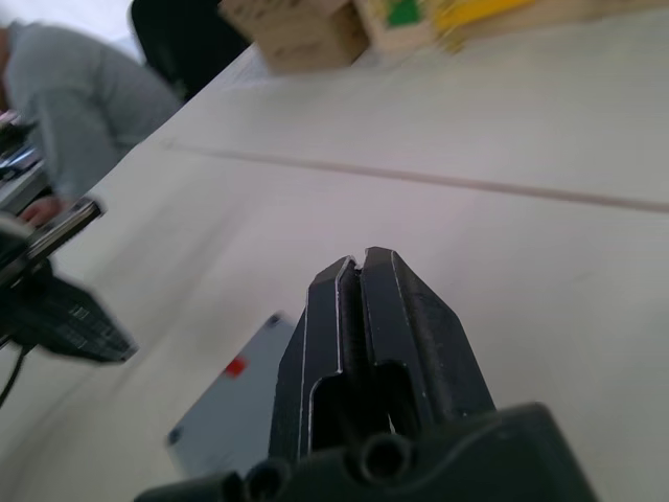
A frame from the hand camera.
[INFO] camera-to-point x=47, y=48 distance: 87.9 cm
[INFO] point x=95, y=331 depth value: 18.2 cm
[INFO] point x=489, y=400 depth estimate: 6.0 cm
